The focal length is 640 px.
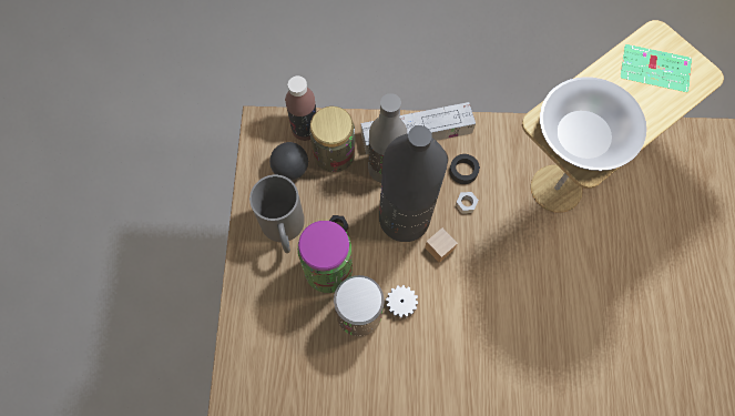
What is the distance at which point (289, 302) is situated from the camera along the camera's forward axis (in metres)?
1.053

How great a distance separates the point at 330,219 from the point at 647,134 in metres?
0.503

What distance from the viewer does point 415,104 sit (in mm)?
2158

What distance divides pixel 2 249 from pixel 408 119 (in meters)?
1.508

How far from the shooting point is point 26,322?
189.4 cm

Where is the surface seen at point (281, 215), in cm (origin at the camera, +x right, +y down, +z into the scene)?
(-14.9, 1.3, 110.0)

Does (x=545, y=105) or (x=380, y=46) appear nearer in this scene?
(x=545, y=105)

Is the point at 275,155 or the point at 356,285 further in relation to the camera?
the point at 275,155

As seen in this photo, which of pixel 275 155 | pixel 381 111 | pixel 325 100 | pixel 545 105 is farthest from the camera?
pixel 325 100

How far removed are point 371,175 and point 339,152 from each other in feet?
0.307

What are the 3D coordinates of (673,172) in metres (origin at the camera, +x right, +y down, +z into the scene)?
(0.529, -0.062, 1.139)

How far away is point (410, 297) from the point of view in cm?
103.6

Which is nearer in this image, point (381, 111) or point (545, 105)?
point (545, 105)

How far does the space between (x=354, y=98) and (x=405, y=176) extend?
135.1cm

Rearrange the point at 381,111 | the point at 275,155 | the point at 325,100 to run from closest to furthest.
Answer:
the point at 381,111 → the point at 275,155 → the point at 325,100

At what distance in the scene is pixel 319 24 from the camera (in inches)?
89.24

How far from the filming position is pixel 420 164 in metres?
0.842

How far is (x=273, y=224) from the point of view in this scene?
100.0cm

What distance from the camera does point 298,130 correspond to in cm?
111.8

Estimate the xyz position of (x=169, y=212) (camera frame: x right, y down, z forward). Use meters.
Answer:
(-0.631, 0.014, 2.019)

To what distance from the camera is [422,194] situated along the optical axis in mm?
887

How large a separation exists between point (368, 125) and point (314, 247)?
0.288 meters

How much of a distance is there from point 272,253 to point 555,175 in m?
0.506
